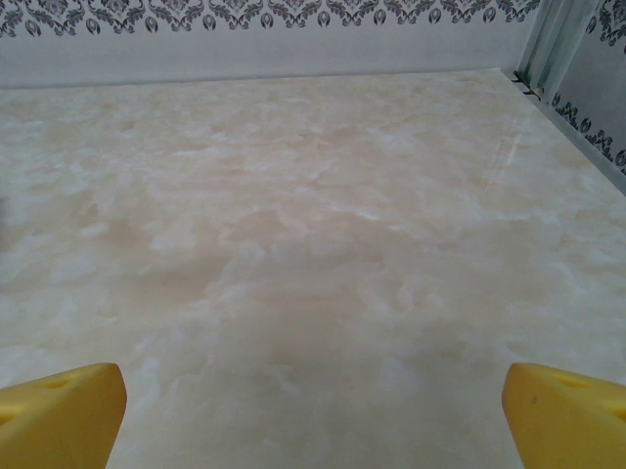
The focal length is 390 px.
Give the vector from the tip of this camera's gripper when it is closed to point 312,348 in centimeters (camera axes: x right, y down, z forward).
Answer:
(-0.1, 1.8, 9.4)

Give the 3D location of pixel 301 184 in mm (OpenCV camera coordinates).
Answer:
(-8, -39, 276)

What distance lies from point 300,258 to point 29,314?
0.148m

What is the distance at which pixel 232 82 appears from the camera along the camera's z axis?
39.1 cm

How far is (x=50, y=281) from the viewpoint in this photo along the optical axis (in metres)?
0.216

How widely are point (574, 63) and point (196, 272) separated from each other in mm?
445

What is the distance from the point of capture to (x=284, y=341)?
0.189 meters

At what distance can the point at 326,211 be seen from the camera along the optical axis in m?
0.255

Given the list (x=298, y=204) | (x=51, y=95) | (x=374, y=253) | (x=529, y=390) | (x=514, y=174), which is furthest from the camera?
(x=51, y=95)

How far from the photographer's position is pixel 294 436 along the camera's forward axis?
159 mm

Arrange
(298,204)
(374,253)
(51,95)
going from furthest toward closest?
1. (51,95)
2. (298,204)
3. (374,253)

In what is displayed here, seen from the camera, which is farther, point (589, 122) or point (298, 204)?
point (589, 122)

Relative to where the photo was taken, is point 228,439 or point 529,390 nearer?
point 529,390

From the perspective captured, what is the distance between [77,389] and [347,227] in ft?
0.611

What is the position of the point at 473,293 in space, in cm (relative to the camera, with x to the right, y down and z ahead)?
(8.8, 3.0, 20.9)

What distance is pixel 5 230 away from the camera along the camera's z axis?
0.804ft

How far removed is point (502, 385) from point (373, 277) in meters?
0.081

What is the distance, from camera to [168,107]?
35.6cm

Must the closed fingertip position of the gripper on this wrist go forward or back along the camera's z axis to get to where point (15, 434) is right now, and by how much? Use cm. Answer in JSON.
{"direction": "back", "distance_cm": 3.1}

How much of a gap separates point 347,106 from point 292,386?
0.266m

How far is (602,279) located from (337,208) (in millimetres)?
159

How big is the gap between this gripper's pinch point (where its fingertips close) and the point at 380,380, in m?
0.092

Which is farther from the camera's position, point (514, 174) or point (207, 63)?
point (207, 63)

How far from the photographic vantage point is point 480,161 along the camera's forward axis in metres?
0.294

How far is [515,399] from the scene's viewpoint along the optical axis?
0.090m

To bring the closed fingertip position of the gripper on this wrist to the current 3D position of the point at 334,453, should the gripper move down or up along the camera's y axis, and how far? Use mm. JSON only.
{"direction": "down", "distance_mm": 52}

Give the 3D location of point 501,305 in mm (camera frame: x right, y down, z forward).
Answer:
(100, 35, 203)
